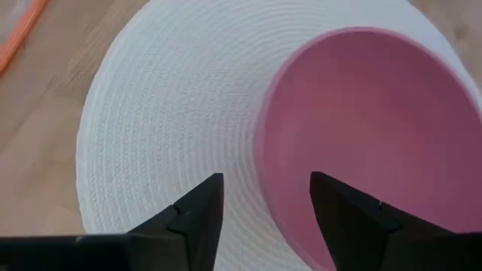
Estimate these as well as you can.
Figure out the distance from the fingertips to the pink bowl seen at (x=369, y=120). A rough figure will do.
4in.
